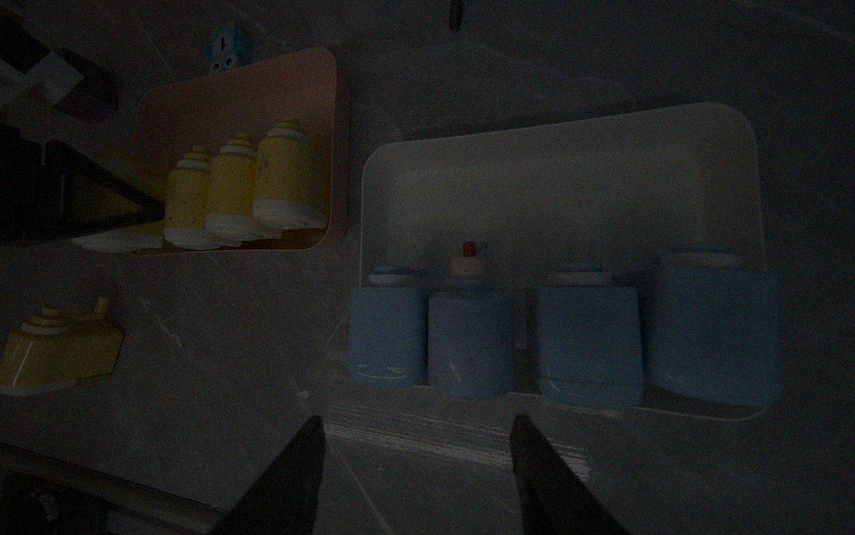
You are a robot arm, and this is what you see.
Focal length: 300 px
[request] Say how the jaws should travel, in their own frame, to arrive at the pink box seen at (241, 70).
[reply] Left by 0.192 m, then up by 0.115 m, then forward by 0.306 m
